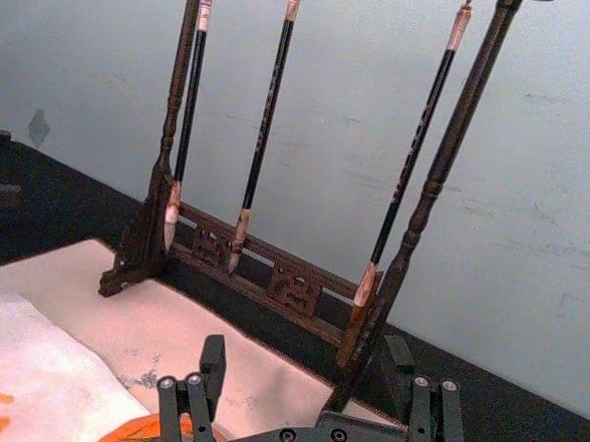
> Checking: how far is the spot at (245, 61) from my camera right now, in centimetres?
About 51.8 cm.
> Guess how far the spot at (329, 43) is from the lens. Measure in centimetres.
About 46.1 cm.
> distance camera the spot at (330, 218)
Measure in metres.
I'd estimate 0.509 m.
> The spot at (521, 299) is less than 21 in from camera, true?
Yes.
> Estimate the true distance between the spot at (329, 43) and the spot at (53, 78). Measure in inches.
roughly 21.5 in
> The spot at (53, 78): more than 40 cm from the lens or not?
Yes.
